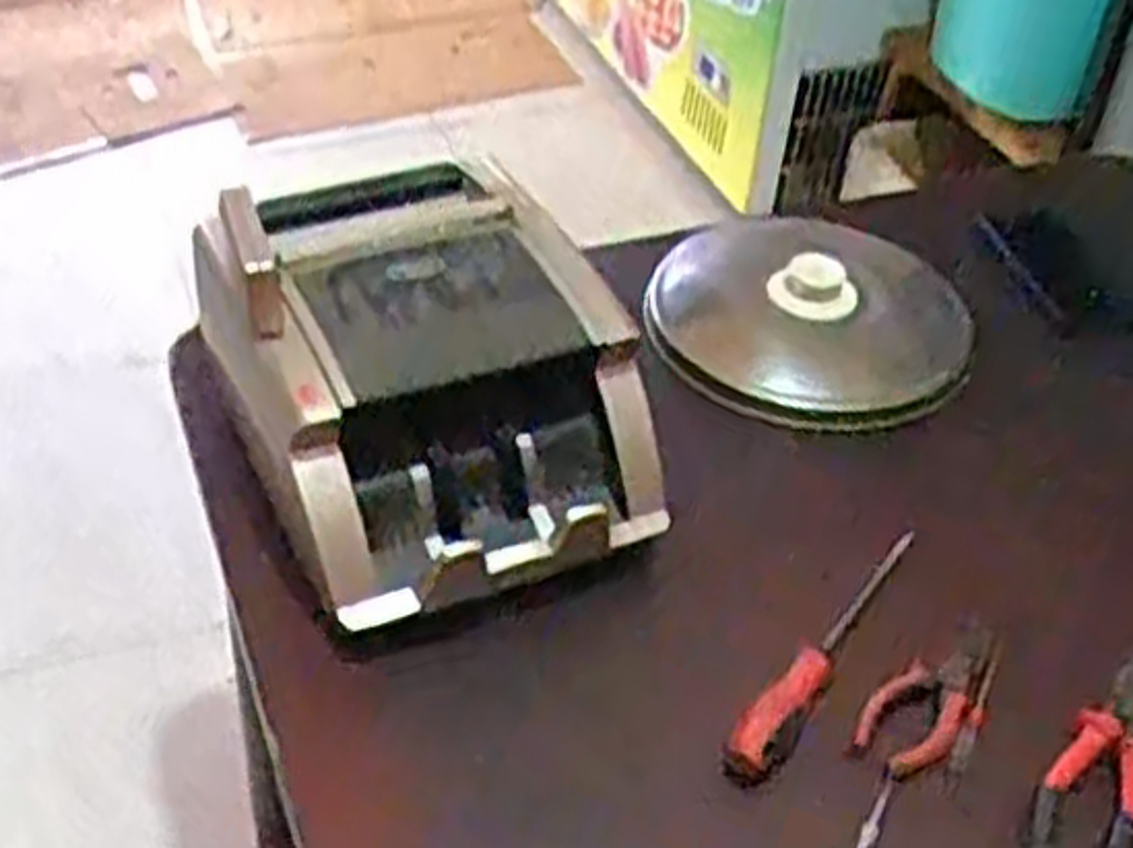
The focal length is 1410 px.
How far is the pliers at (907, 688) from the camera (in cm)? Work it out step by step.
Opposite edges: (972, 631), (897, 780)
Real size across the line of sight ≈ 10.3 cm
Size in the image = √((972 − 897)² + (780 − 631)²) = 167 px
Distance = focal length × real size / size in the image = 1410 × 10.3 / 167 = 87.0 cm
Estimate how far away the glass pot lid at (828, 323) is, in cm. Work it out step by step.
Opposite edges: (642, 323), (974, 323)
Real size across the line of sight ≈ 27.5 cm
Size in the image = 974 − 642 = 332 px
Distance = focal length × real size / size in the image = 1410 × 27.5 / 332 = 116.8 cm
